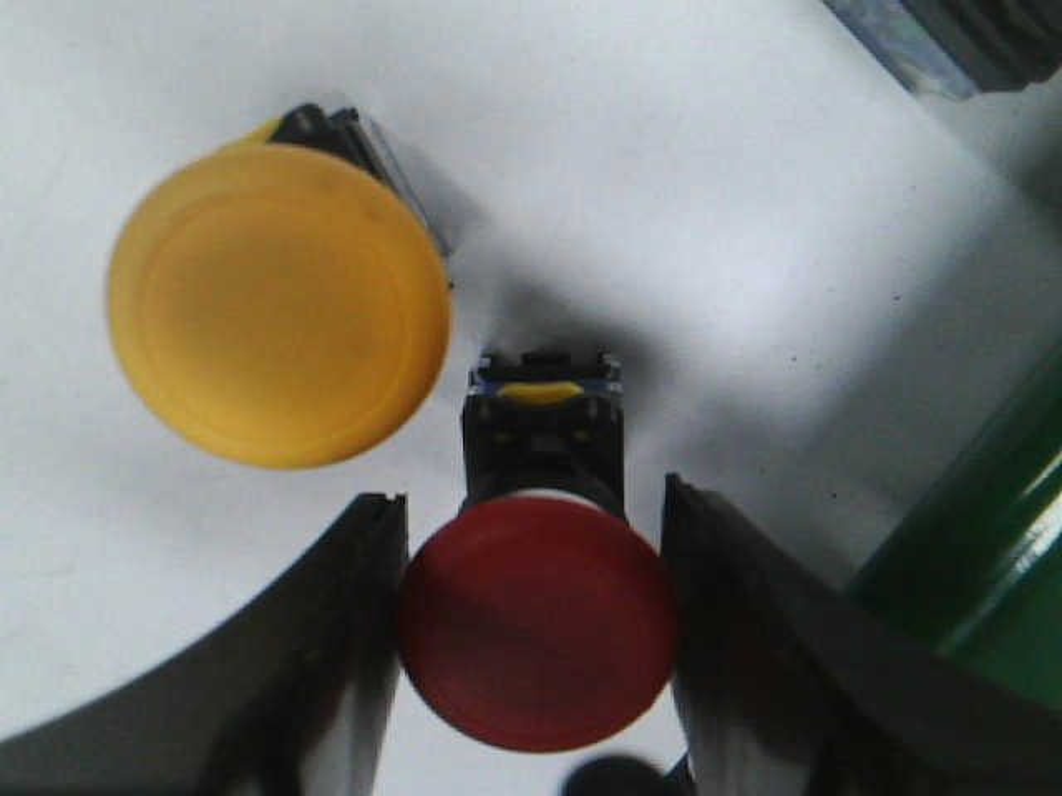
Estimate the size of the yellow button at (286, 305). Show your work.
Real size: about 3.8 cm
Edge pixels: (110, 305), (448, 305)
Size in pixels = 448 - 110 = 338 px
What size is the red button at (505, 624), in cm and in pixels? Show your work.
Real size: about 3.6 cm
Edge pixels: (400, 624), (676, 624)
Size in pixels = 676 - 400 = 276 px
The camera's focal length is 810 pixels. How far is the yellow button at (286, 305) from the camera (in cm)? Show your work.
Distance from the camera = focal length * real size / size in pixels = 810 * 3.8 / 338 = 9.1 cm
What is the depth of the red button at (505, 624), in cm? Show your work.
Distance from the camera = focal length * real size / size in pixels = 810 * 3.6 / 276 = 10.6 cm
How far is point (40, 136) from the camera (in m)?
0.154
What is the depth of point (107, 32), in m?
0.150
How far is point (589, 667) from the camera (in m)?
0.106
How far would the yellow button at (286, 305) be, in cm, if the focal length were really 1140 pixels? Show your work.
Distance from the camera = focal length * real size / size in pixels = 1140 * 3.8 / 338 = 12.8 cm
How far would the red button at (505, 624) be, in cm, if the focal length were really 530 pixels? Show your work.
Distance from the camera = focal length * real size / size in pixels = 530 * 3.6 / 276 = 6.9 cm
